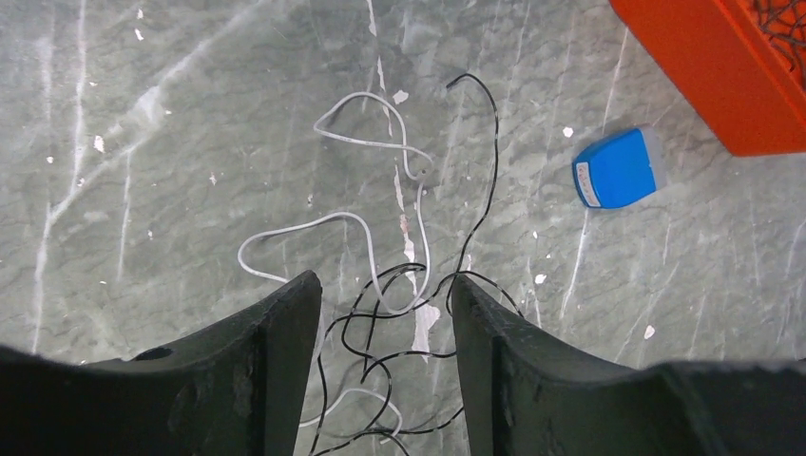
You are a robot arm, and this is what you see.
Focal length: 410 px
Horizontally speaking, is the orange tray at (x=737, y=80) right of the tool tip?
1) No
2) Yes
2
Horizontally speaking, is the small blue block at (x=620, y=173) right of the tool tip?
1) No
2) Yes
2
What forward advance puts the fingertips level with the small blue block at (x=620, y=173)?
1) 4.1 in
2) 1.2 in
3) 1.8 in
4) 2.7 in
1
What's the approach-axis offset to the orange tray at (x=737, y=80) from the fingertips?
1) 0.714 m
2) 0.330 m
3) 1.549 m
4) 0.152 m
4
